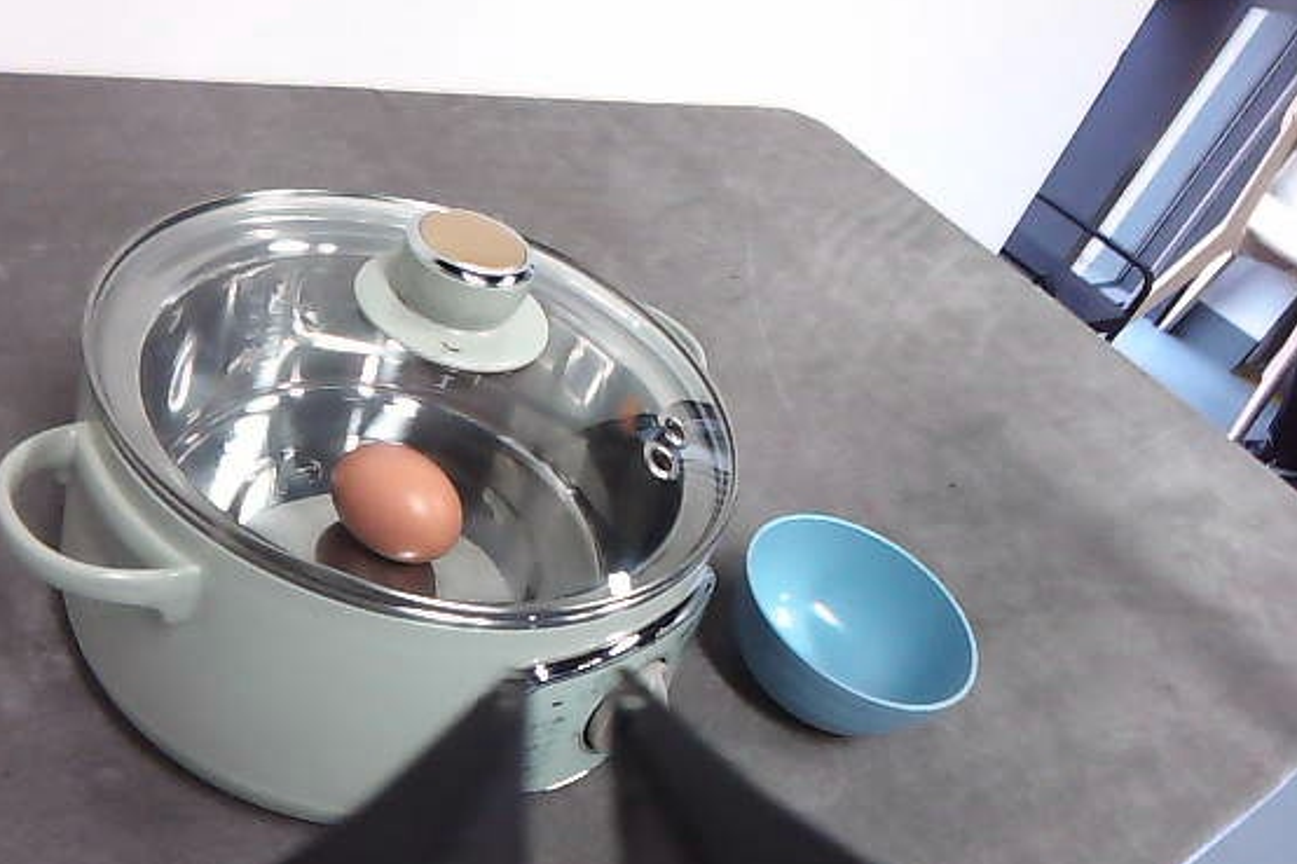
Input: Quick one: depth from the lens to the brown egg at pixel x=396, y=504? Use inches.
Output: 16.2 in
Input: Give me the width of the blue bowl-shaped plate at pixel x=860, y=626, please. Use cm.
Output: 11.4 cm
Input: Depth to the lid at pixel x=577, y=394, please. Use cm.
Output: 47.5 cm
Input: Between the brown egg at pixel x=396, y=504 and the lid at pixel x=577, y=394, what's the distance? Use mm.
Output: 106 mm
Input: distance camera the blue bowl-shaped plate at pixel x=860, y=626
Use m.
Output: 0.542 m
